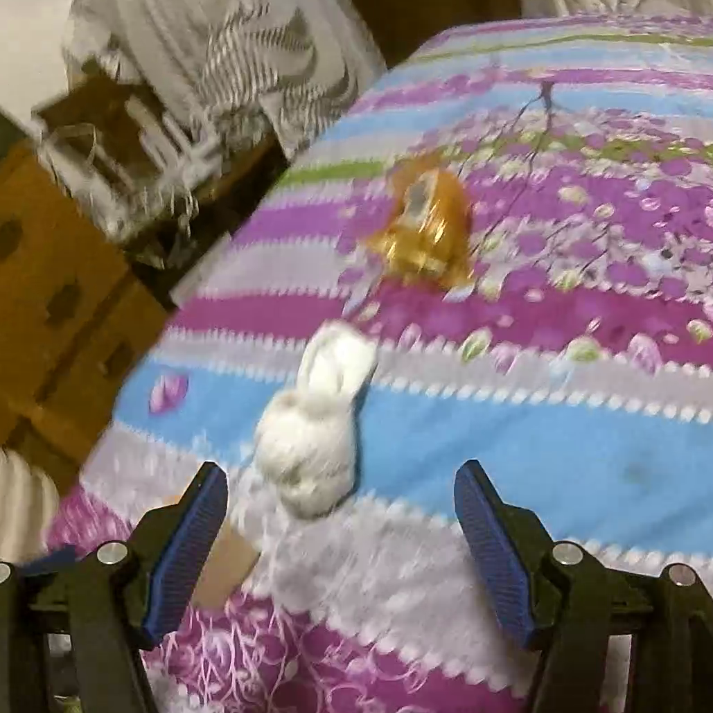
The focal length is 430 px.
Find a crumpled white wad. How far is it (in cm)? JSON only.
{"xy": [314, 433], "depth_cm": 16.8}
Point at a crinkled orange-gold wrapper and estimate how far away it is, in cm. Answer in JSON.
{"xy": [424, 225], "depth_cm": 23.3}
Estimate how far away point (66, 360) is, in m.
0.75
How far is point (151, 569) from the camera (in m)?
0.07
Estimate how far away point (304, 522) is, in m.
0.18
